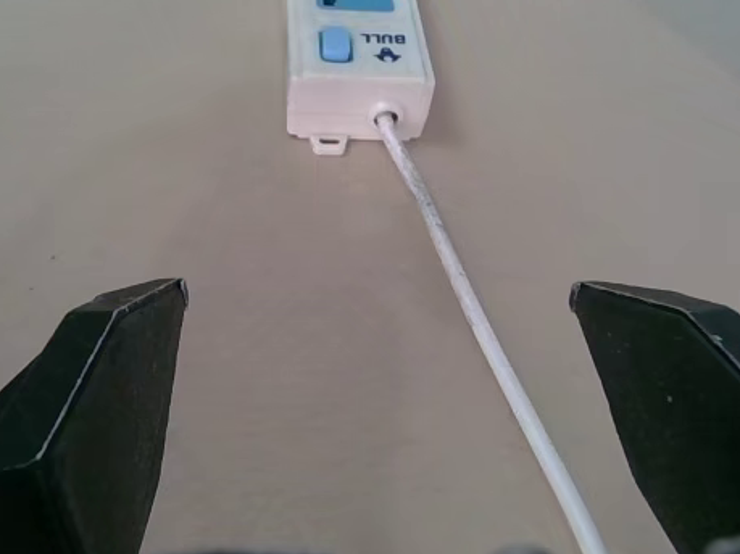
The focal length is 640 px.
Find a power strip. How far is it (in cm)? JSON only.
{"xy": [358, 52], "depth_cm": 24.7}
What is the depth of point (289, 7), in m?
0.263
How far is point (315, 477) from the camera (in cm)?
19.0
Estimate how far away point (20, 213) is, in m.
0.243
